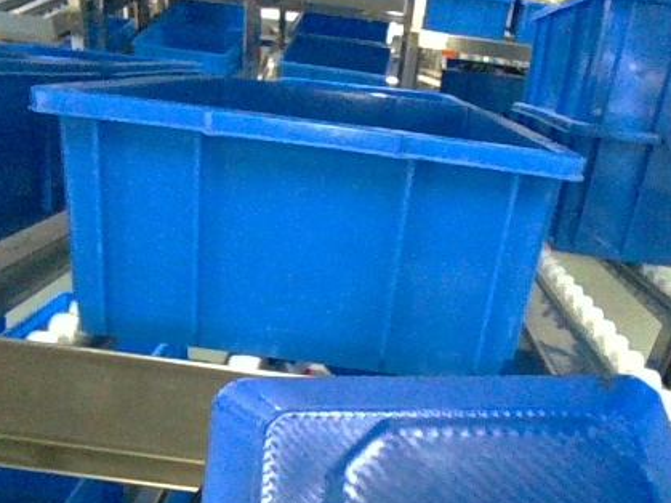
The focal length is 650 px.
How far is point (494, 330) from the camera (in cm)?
44.2
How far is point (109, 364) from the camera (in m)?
0.39
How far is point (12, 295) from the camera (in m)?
0.51
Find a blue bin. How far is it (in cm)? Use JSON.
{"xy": [412, 201], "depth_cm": 40.6}
